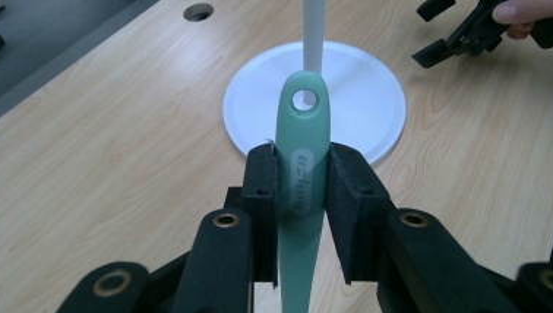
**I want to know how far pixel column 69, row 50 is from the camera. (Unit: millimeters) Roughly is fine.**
1412

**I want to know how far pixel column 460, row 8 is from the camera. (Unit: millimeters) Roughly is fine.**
451

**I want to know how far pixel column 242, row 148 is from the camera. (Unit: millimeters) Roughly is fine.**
340

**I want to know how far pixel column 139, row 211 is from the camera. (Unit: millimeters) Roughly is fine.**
320

